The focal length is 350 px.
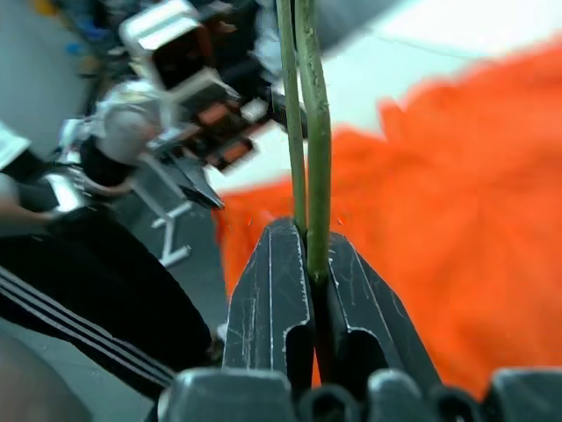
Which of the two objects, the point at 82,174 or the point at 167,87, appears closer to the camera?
the point at 167,87

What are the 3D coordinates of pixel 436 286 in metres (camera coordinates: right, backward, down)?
(0.110, -0.237, 0.052)

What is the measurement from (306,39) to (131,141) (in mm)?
297

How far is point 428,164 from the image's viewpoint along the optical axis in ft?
1.090

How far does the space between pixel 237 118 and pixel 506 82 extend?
30.1cm

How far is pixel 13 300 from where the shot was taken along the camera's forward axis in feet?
2.193

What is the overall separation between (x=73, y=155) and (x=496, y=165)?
405 millimetres

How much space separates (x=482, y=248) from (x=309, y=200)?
22.6 centimetres

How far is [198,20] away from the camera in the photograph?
203 millimetres

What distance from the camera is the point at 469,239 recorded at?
256 millimetres

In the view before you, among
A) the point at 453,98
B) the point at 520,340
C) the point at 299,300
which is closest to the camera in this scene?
the point at 299,300

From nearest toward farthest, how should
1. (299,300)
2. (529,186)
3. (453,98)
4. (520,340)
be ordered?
(299,300) < (520,340) < (529,186) < (453,98)

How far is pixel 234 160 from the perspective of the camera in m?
0.279

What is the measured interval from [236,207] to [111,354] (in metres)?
0.642

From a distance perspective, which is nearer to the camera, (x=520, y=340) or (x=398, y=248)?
(x=520, y=340)

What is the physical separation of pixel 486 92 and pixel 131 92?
0.361m

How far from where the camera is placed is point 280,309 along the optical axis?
0.061 metres

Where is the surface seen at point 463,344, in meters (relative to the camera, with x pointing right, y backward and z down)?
(0.109, -0.201, 0.078)

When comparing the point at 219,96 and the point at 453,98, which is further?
the point at 453,98

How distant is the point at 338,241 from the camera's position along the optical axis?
0.079m

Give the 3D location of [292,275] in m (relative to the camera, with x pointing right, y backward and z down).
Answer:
(0.003, -0.067, 0.013)

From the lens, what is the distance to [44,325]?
0.721 m

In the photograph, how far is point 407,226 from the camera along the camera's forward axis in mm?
293
